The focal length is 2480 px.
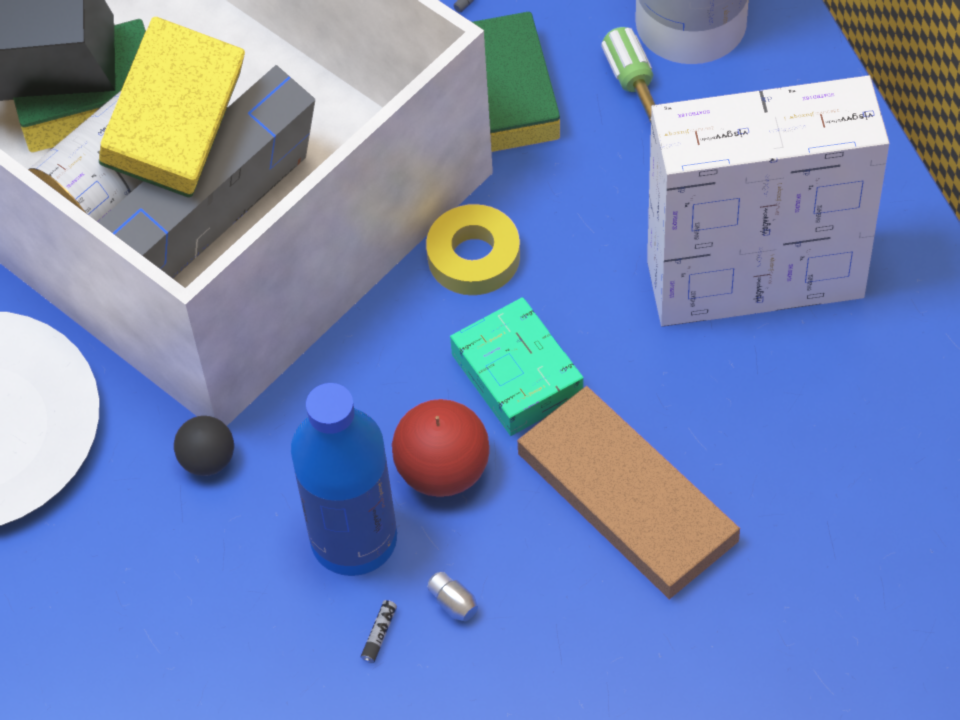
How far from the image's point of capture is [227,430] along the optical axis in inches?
68.93

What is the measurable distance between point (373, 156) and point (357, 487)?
0.251 meters

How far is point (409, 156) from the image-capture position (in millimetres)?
1775

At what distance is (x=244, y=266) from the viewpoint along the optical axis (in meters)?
1.676

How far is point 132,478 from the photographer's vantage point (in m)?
1.770

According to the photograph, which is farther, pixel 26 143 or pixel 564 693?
pixel 26 143

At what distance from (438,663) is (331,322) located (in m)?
0.286

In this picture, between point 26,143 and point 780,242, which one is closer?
point 780,242

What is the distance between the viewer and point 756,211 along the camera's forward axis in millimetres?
1710

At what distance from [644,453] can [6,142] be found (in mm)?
570

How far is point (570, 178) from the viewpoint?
1893mm

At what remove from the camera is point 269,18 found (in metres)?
1.964

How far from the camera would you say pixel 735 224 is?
1.719 m

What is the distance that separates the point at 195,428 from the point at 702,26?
50.8 cm

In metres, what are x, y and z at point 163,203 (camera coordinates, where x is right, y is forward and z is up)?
(-0.226, 1.775, 0.112)

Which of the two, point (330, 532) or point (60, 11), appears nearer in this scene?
point (330, 532)

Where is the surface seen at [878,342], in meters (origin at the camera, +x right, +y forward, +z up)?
(0.290, 1.804, 0.013)
